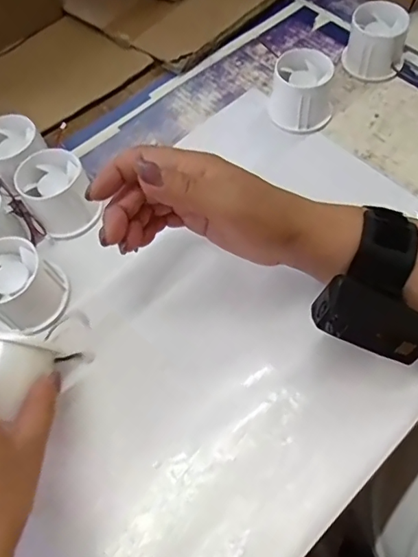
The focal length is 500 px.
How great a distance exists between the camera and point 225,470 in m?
0.327

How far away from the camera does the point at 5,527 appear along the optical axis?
25.4 centimetres

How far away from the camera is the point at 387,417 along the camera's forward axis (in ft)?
1.081

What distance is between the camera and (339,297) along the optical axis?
28.7 cm

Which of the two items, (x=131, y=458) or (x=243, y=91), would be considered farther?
(x=243, y=91)

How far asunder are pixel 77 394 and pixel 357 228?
0.227 meters

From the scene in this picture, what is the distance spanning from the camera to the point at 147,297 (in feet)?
1.283

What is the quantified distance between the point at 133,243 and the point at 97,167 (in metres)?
0.153

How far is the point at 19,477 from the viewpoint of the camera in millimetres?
269

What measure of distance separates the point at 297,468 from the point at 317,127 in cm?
28.0

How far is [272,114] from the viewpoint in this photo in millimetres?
439

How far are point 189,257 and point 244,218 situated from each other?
0.113 m

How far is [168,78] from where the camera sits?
0.485m

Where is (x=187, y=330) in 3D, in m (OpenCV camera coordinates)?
(-0.016, 0.038, 0.382)

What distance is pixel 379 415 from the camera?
13.01 inches

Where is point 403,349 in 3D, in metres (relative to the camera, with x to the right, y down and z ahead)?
(0.118, 0.042, 0.304)

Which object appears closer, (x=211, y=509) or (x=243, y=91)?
(x=211, y=509)

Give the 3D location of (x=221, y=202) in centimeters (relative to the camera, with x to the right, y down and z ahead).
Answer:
(0.7, -4.2, 27.4)

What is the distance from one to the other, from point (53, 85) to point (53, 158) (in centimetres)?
15.7

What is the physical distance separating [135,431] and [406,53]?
17.03 inches

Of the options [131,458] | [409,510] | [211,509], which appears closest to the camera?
[211,509]

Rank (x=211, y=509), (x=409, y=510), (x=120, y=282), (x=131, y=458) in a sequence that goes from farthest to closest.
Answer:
(x=409, y=510) > (x=120, y=282) > (x=131, y=458) > (x=211, y=509)

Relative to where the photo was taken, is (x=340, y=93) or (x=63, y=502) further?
(x=340, y=93)
